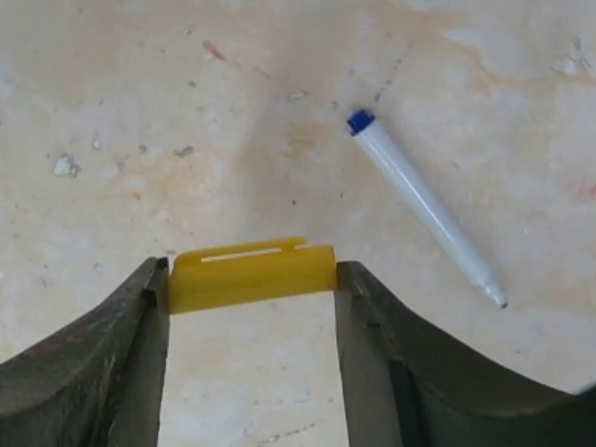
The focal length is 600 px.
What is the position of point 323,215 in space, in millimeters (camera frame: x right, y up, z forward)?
(9, 3, 210)

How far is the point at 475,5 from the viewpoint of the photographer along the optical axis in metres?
0.19

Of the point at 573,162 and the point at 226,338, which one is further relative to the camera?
the point at 226,338

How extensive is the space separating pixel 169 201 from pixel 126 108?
0.04 meters

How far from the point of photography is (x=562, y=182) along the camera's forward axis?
203mm

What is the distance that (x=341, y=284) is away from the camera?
142mm

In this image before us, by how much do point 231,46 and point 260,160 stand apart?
0.128 feet

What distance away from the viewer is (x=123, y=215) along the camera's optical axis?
213mm

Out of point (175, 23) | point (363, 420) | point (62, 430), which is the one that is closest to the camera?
point (62, 430)

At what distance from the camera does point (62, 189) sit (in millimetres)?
211

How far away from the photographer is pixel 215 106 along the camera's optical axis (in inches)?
7.87

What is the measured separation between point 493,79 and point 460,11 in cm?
2.4

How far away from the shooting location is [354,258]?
214mm

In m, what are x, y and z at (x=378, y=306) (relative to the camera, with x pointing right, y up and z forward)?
(0.015, -0.015, 0.112)

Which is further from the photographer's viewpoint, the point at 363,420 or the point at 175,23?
the point at 175,23

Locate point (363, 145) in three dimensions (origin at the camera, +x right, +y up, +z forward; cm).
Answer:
(2.1, 2.5, 19.5)

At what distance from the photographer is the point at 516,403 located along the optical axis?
0.220ft

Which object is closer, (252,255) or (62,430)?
(62,430)

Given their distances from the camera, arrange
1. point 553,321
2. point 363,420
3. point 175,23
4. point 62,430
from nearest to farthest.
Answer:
point 62,430, point 363,420, point 175,23, point 553,321

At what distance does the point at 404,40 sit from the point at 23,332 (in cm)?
17.6

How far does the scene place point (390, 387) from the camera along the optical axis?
9.1cm

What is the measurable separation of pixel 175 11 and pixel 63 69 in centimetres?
4.4

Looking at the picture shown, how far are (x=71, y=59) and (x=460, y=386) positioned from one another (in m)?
0.17
